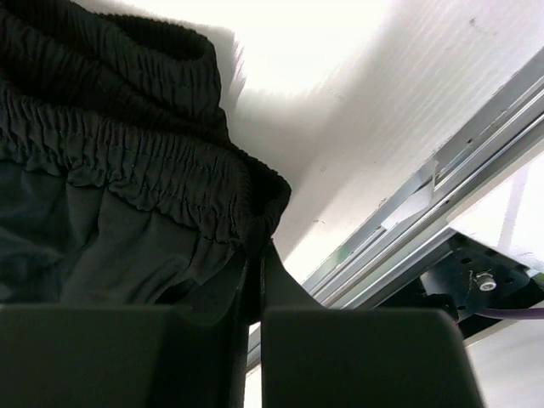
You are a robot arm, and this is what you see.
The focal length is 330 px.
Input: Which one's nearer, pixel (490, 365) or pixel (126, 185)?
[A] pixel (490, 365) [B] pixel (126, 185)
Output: B
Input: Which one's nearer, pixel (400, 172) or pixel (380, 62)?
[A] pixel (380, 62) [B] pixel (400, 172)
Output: A
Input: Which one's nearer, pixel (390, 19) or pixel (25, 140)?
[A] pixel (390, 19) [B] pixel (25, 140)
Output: A
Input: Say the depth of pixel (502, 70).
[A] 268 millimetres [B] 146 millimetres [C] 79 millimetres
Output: B
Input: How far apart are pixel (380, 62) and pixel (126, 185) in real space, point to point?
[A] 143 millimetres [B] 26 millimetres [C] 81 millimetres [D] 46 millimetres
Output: A
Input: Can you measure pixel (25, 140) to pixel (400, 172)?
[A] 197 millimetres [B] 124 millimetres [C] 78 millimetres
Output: A
